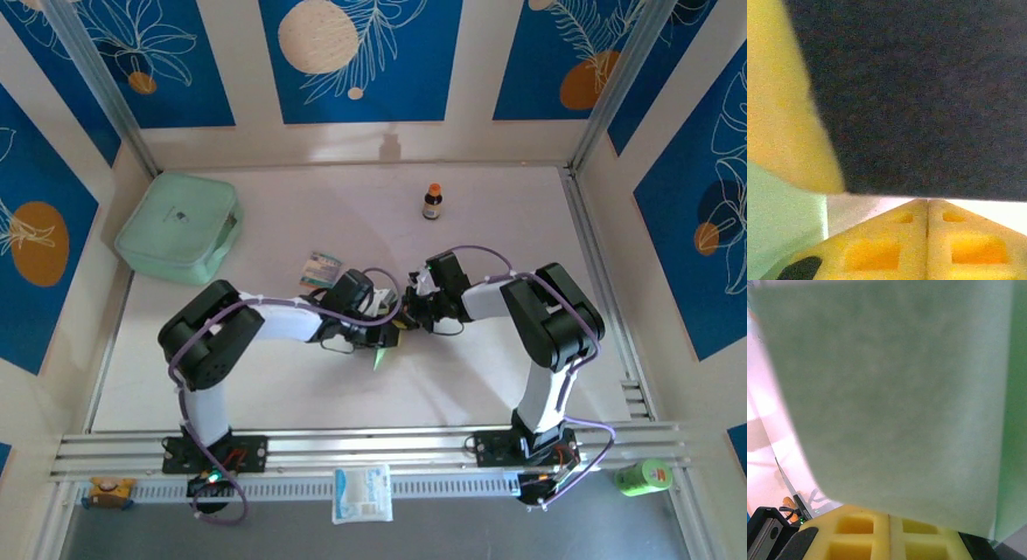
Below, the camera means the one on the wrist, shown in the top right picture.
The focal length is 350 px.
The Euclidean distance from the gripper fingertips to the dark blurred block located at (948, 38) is 7.1 centimeters.
